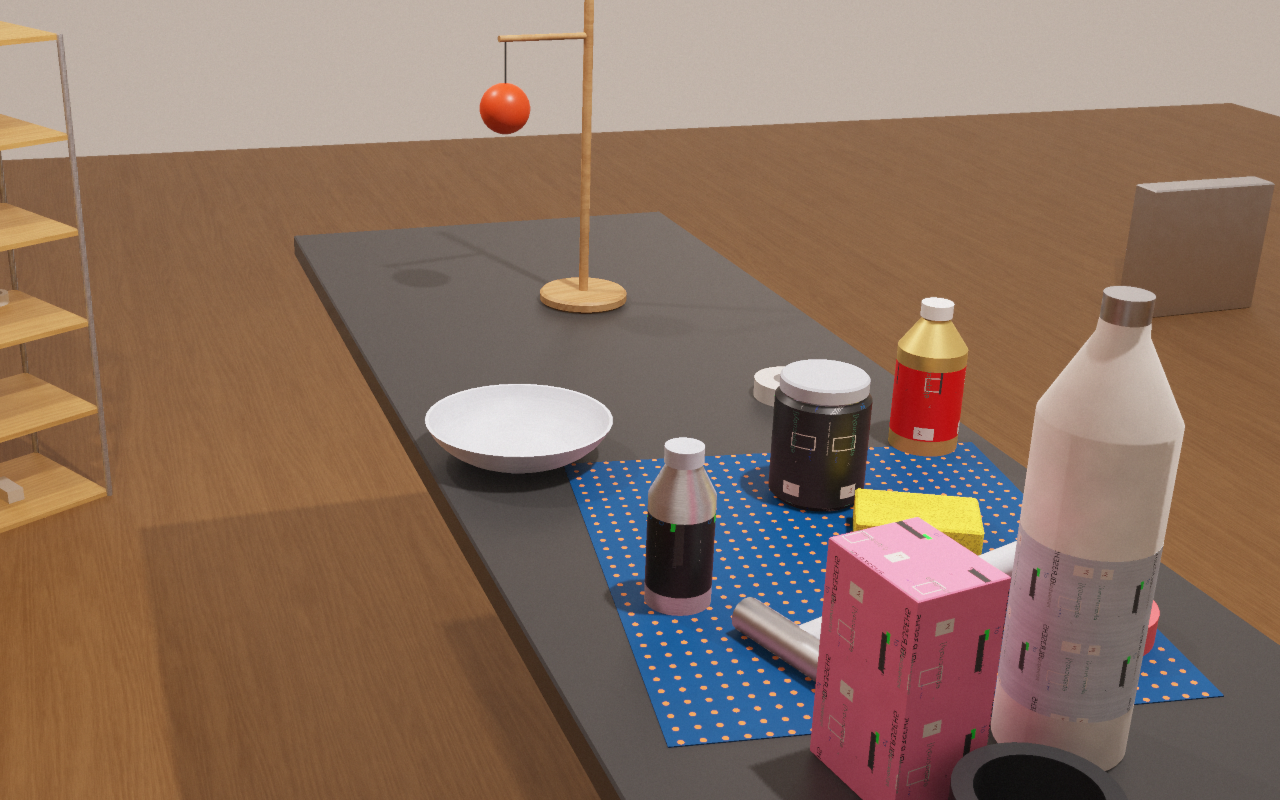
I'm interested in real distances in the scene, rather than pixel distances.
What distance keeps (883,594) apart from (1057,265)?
3.71m

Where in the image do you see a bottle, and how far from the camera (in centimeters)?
(680, 532), 111.6 centimeters

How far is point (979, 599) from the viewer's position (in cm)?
88.2

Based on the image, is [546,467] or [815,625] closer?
[815,625]

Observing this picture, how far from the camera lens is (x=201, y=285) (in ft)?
13.01

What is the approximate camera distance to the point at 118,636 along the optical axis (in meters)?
2.35

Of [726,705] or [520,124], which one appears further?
[520,124]

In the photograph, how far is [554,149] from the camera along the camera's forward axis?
558.1cm

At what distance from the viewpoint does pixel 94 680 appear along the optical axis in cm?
223.4

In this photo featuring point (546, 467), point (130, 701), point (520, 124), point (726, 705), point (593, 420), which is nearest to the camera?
point (726, 705)

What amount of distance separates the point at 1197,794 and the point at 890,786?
210mm

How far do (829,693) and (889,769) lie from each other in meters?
0.07

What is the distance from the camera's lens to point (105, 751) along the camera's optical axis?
6.804ft

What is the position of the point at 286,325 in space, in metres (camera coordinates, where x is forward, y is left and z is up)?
(3.701, 0.866, 0.183)

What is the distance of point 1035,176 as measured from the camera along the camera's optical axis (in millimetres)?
5438

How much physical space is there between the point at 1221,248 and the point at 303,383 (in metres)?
2.39

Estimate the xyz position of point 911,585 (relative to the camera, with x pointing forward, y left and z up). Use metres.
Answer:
(0.875, -0.157, -0.107)

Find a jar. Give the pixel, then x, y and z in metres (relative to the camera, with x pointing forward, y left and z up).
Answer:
(820, 434), at (1.283, -0.153, -0.029)

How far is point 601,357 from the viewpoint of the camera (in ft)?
5.43
